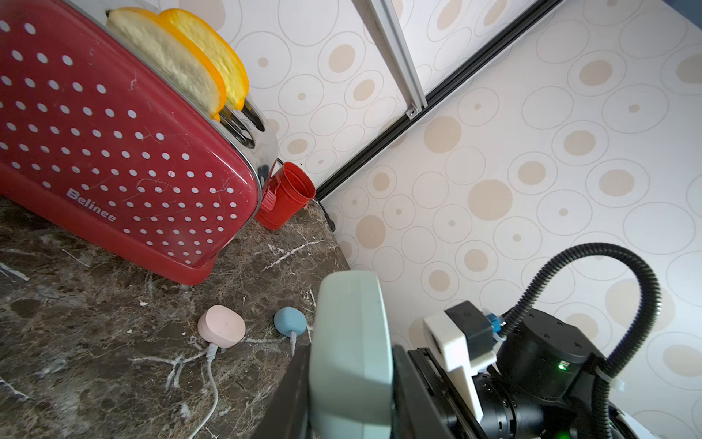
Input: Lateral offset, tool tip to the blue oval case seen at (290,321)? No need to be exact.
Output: I need to move sideways to line up with the blue oval case seen at (290,321), and the move is 4in to the left.
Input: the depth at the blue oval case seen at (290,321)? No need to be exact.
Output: Measured from the camera, the blue oval case seen at (290,321) is 16in away.
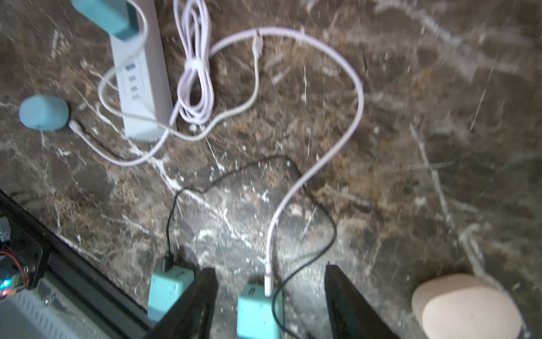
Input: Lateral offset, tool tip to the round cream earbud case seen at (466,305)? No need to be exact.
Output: I need to move sideways to line up with the round cream earbud case seen at (466,305), and the move is 5in to the right.
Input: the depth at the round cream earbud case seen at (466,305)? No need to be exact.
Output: Measured from the camera, the round cream earbud case seen at (466,305) is 5in away.
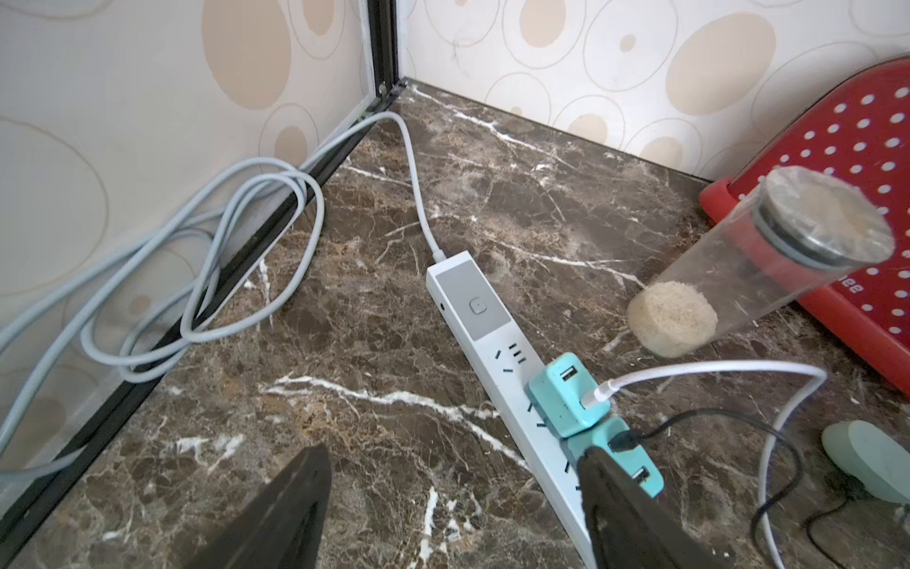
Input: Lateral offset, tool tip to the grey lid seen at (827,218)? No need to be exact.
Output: I need to move sideways to line up with the grey lid seen at (827,218), and the move is 8in to the right.
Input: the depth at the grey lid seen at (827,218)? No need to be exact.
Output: Measured from the camera, the grey lid seen at (827,218) is 7in away.
